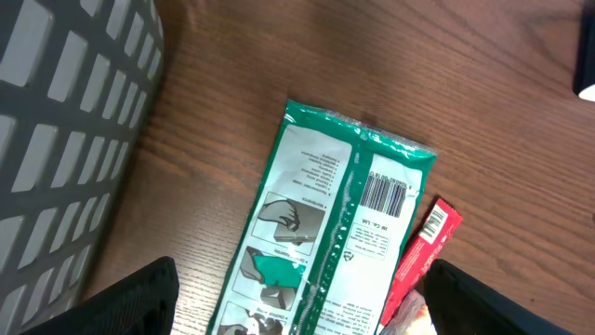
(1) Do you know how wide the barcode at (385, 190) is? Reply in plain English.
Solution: Around 35 mm across.
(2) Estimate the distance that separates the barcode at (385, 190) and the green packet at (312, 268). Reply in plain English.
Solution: approx 90 mm
